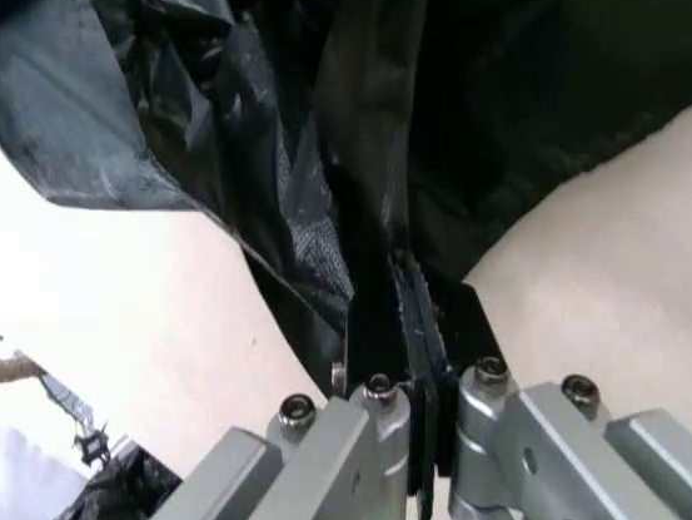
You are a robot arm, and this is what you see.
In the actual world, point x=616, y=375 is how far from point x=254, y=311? about 0.315 m
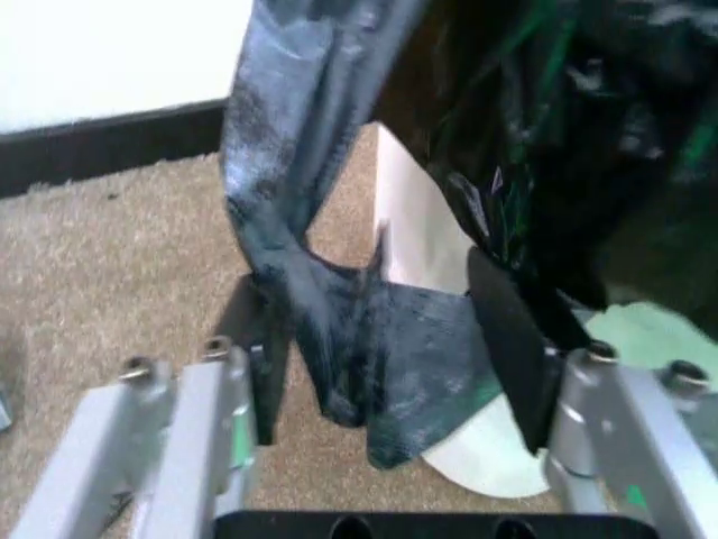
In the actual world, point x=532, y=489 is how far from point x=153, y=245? about 0.379 m
